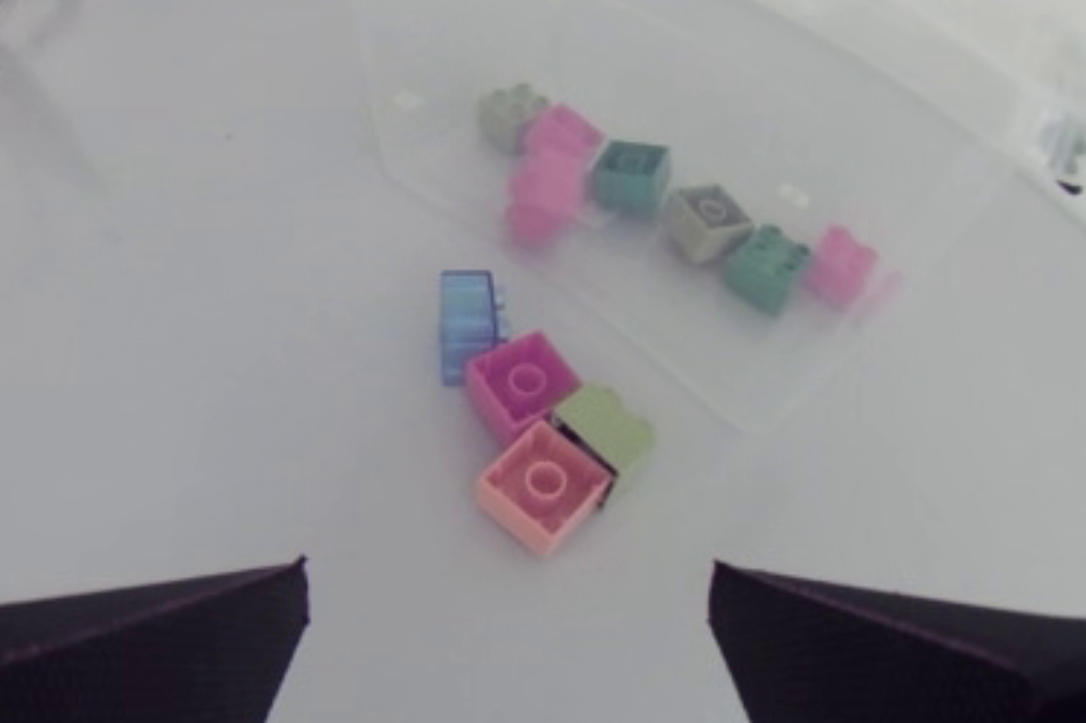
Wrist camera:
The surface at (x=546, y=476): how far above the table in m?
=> Its height is 0.018m.
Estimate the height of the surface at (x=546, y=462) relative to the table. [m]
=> Its height is 0.021m.
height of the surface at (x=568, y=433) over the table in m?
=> It's 0.024m up.
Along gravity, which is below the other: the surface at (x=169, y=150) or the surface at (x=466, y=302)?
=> The surface at (x=169, y=150) is lower.
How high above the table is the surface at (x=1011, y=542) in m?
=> Its height is 0.000m.
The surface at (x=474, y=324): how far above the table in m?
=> Its height is 0.028m.
